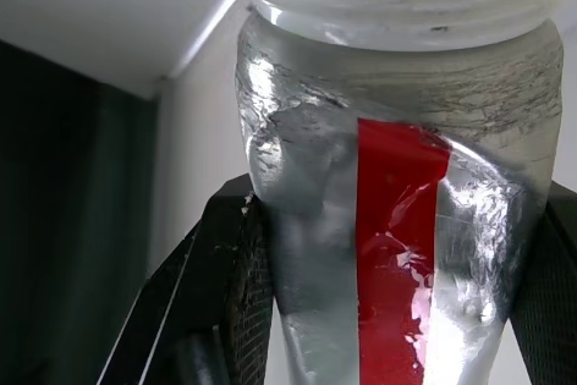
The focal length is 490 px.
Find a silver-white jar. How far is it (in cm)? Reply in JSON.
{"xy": [399, 73], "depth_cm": 5.9}
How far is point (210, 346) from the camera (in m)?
0.06
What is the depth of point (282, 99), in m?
0.06
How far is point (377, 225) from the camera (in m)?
0.07
